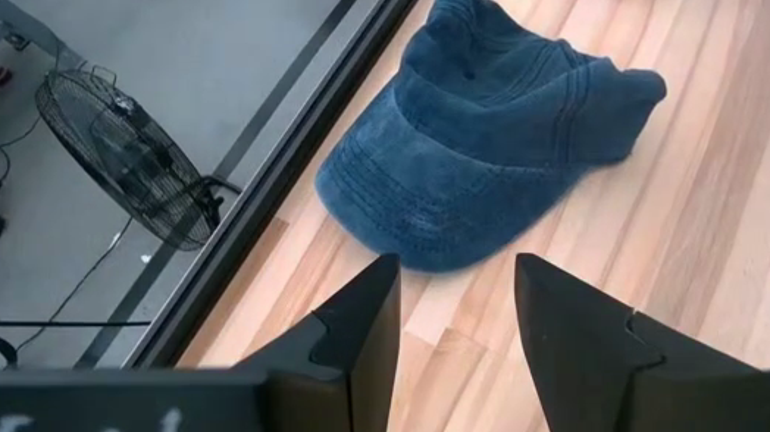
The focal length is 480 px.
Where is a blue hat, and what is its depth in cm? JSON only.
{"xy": [503, 112], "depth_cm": 27.0}
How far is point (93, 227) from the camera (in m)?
1.675
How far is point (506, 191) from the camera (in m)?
0.280
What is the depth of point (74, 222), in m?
1.717
